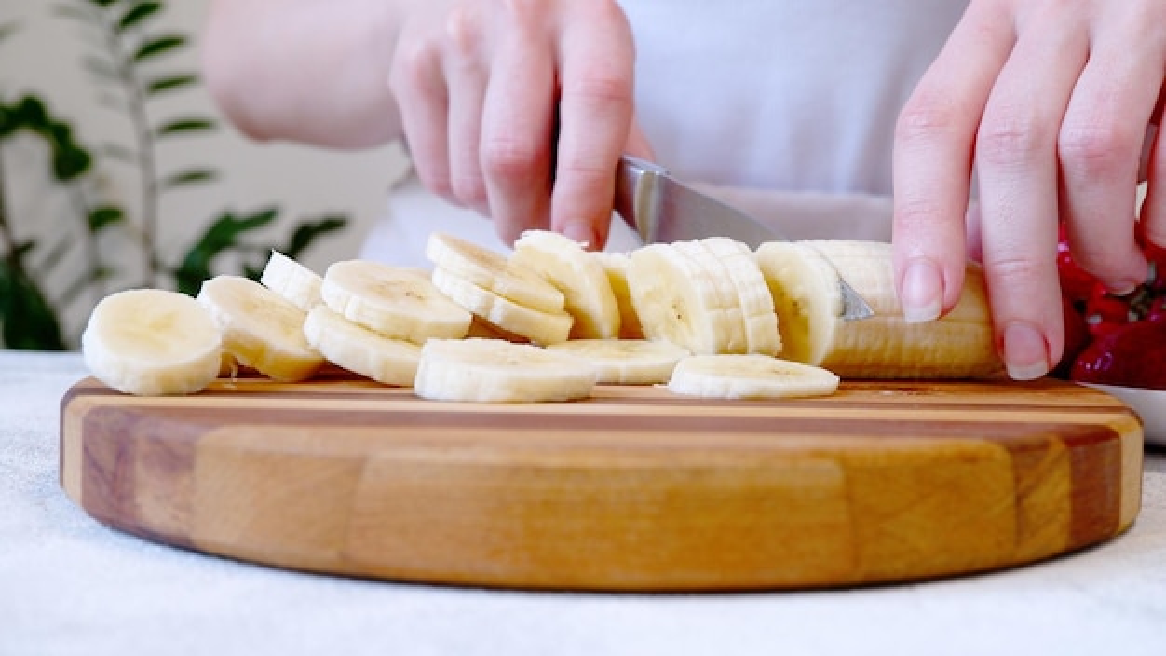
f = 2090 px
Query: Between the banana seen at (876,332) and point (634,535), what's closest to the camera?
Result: point (634,535)
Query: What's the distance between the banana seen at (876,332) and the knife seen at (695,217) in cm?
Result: 7.6cm
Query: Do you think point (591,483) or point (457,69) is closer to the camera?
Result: point (591,483)
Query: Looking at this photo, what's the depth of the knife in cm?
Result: 53.2cm
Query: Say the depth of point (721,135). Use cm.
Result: 65.0cm
